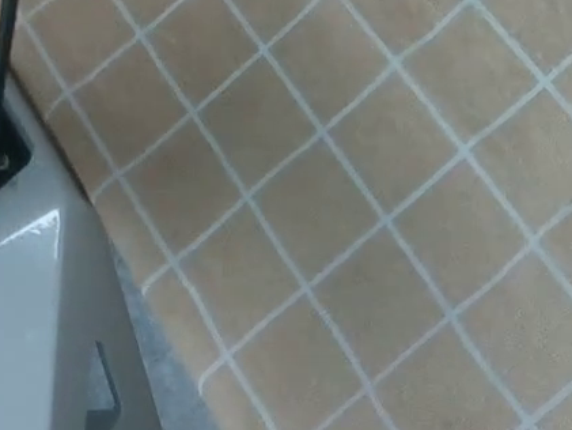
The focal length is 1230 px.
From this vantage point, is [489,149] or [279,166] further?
[279,166]

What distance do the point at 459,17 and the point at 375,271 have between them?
0.103 m

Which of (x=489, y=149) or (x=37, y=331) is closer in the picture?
(x=489, y=149)

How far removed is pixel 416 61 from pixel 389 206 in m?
0.058

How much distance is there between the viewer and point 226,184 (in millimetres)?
501

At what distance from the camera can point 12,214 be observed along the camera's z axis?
54.4cm

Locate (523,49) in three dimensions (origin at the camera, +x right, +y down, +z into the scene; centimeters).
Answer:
(8.8, -6.2, 45.0)

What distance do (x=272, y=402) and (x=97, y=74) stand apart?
173mm

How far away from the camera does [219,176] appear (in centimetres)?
50.3

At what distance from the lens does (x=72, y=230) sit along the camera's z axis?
53.1cm

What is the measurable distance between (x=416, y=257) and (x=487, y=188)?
0.036 meters

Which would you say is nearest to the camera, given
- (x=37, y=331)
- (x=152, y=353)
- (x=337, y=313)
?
(x=337, y=313)

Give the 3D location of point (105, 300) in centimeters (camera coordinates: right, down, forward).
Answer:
(-7.5, 3.6, 54.2)

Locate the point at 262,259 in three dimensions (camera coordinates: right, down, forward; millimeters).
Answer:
(-9, 17, 483)

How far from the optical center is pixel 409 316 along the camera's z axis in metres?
0.445

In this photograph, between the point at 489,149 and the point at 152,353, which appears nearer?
the point at 489,149

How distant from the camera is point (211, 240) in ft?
1.630

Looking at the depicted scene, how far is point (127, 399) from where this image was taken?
0.564 m

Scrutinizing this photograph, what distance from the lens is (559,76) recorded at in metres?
0.440

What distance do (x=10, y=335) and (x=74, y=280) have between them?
0.033 m

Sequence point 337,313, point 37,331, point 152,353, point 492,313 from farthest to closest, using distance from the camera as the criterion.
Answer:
point 152,353
point 37,331
point 337,313
point 492,313

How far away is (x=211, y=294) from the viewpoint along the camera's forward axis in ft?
1.607

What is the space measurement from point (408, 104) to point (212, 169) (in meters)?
0.087
